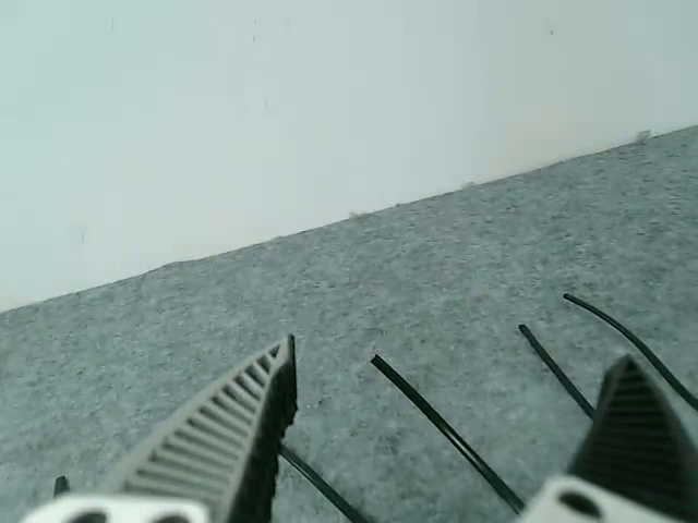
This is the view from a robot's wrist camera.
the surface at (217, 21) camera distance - 38.1 cm.
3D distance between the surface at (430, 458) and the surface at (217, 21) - 34.5 cm.
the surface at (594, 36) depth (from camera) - 44.4 cm.
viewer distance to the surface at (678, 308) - 29.9 cm.
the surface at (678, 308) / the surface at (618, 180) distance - 18.0 cm.
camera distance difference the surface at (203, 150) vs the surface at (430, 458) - 17.8 cm.
